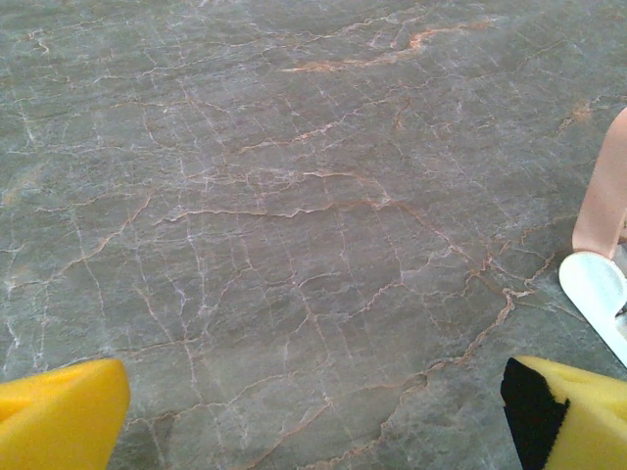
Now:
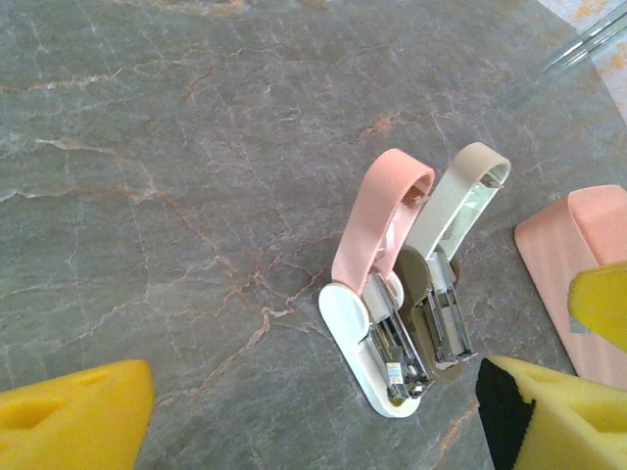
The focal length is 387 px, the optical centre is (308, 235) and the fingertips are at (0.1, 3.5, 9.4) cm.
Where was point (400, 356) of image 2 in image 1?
out of view
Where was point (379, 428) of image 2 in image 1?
out of view
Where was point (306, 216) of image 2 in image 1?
[524, 206]
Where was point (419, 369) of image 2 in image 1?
out of view
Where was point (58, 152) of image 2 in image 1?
[318, 179]
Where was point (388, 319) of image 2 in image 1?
out of view
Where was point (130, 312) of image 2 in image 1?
[393, 292]
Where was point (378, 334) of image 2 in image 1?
out of view
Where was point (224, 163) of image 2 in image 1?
[438, 170]
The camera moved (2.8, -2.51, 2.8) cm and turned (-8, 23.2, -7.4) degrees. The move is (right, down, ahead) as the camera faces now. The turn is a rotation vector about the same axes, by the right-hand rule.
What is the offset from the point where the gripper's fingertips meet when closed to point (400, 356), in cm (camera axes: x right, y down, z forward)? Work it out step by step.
Same point in image 1: out of view, so can't triangulate
Depth by eye ≈ 15.7 cm
Right of the camera = (x - centre x) * depth / focal length = (400 - 308) * 15.7 / 387 = 3.7 cm
Down from the camera = (y - centre y) * depth / focal length = (356 - 235) * 15.7 / 387 = 4.9 cm
From the fingertips = (right, down, depth) - fingertips = (3.7, 4.9, 15.7) - (0.1, 3.5, 9.4) = (3.6, 1.4, 6.3) cm
Between the fingers? no
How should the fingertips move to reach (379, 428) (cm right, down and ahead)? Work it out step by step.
Same point in image 1: out of view, so can't triangulate
Depth by eye ≈ 16.3 cm
Right of the camera = (x - centre x) * depth / focal length = (379 - 308) * 16.3 / 387 = 3.0 cm
Down from the camera = (y - centre y) * depth / focal length = (428 - 235) * 16.3 / 387 = 8.1 cm
From the fingertips = (right, down, depth) - fingertips = (3.0, 8.1, 16.3) - (0.1, 3.5, 9.4) = (2.9, 4.6, 6.9) cm
Between the fingers? no
